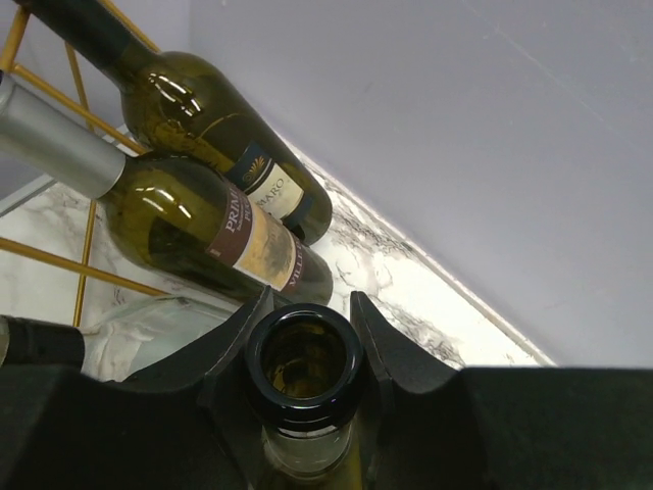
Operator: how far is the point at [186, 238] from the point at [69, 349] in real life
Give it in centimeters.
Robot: Roughly 8.1 cm.
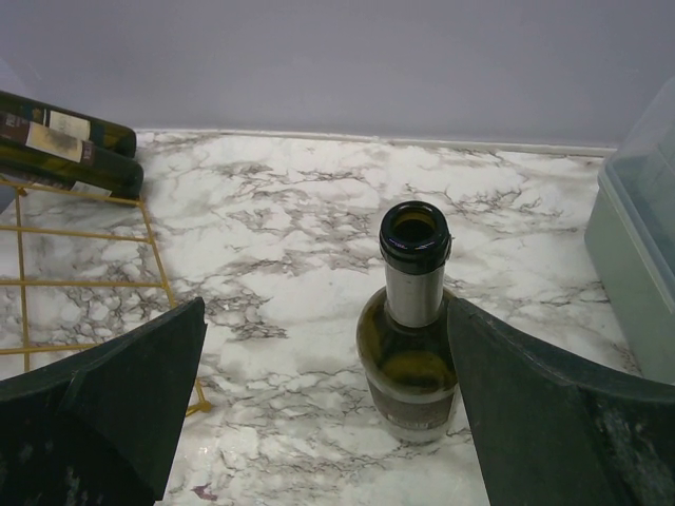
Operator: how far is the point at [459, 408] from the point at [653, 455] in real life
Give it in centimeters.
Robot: Roughly 37.3 cm.
